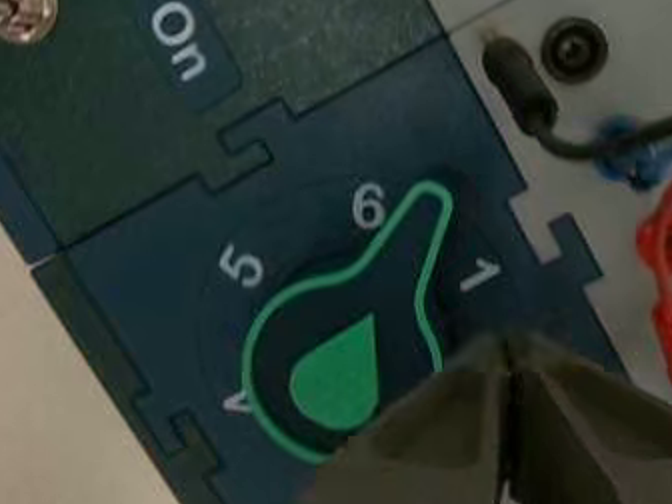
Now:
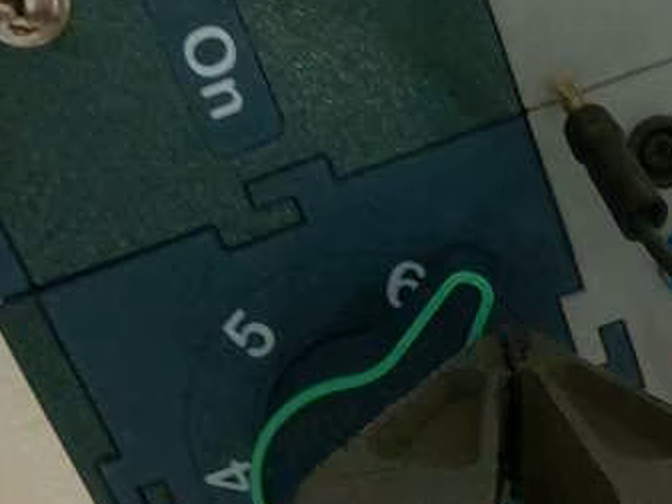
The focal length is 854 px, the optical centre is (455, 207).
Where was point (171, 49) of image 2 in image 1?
[142, 26]
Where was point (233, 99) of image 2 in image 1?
[197, 61]
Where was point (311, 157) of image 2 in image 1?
[269, 101]
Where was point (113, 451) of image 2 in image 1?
[143, 386]
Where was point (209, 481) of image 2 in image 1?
[225, 406]
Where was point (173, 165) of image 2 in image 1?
[157, 125]
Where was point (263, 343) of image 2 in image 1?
[253, 273]
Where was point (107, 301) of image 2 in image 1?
[120, 251]
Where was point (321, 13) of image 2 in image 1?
out of view
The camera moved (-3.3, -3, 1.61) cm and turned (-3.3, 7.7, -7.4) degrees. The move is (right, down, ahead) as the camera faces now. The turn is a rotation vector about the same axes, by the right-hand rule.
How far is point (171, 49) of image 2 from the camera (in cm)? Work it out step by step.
Match in image 1: (142, 26)
Lens distortion: small
Corrected for the turn = (142, 26) rotated by (3.3, -7.7, 7.4) degrees = (30, -88)
Parallax in x = 30 - 171 = -141 px
Pixels from centre = 30 - 455 = -425 px
Depth = (focal length * move right - pixels from centre * move ahead) / parallax = (854 * (-3.3) - (-425) * 1.61) / (-141) = (-2818.2 - (-684.25)) / (-141) = -2133.95 / (-141) = 15.1 cm
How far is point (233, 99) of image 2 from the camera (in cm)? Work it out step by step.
Match in image 1: (197, 61)
Lens distortion: small
Corrected for the turn = (197, 61) rotated by (3.3, -7.7, 7.4) degrees = (88, -41)
Parallax in x = 88 - 233 = -145 px
Pixels from centre = 88 - 455 = -367 px
Depth = (focal length * move right - pixels from centre * move ahead) / parallax = (854 * (-3.3) - (-367) * 1.61) / (-145) = (-2818.2 - (-590.87)) / (-145) = -2227.33 / (-145) = 15.4 cm
